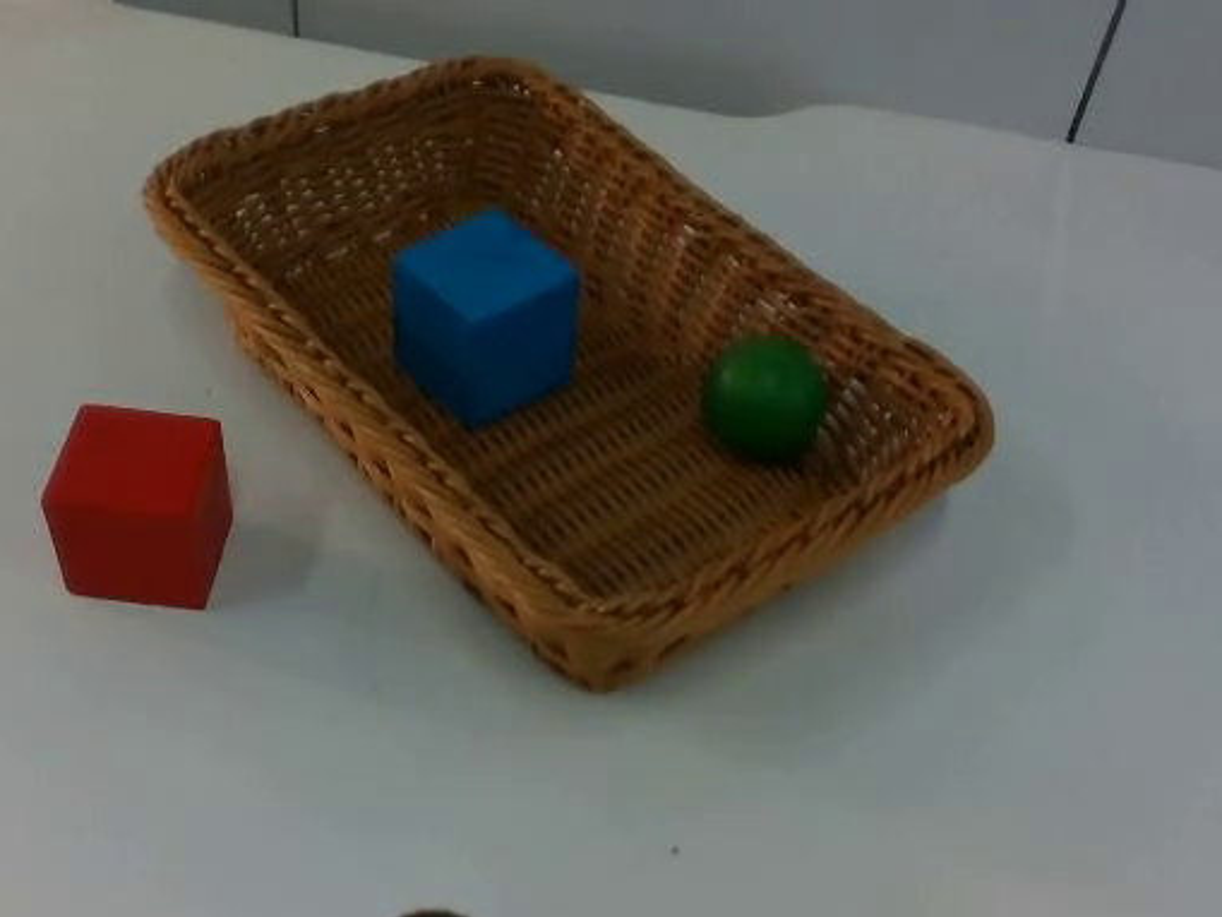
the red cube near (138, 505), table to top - 51mm
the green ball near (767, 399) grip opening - 43mm
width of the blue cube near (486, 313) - 77mm
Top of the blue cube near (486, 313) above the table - 63mm
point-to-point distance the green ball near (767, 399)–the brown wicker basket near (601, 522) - 71mm
